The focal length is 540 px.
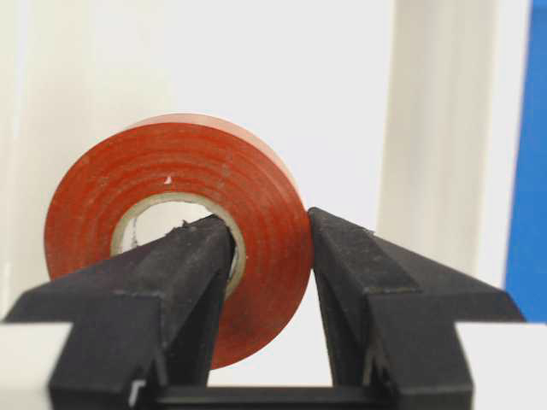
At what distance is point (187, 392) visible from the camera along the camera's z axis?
81 millimetres

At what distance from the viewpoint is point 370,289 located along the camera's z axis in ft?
0.317

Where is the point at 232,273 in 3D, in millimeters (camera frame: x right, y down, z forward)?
(-9, 20, 150)

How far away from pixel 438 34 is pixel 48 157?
0.587 ft

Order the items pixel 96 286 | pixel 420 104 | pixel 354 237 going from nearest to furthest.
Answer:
pixel 96 286 < pixel 354 237 < pixel 420 104

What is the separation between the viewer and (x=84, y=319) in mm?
82

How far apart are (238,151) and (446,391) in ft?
0.269

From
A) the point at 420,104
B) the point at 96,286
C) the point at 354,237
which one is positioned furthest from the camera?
the point at 420,104

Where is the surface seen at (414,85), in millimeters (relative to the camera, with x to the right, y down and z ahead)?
(63, -48, 226)

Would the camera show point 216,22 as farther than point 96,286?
Yes

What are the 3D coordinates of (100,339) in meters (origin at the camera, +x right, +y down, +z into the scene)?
(-0.023, 0.020, 0.077)

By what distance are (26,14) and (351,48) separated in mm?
148

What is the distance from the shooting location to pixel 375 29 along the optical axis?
9.14 inches

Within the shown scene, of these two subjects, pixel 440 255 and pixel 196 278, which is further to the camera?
pixel 440 255

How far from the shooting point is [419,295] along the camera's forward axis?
0.306ft

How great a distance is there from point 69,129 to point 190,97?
0.191 feet

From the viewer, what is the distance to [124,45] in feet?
0.800

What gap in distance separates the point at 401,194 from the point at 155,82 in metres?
0.119

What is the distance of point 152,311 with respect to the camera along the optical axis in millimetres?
87

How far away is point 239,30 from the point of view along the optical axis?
238 mm

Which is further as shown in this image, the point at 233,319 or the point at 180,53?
the point at 180,53

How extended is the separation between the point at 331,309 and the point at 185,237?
41 mm

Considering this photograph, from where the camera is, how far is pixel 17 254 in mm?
251
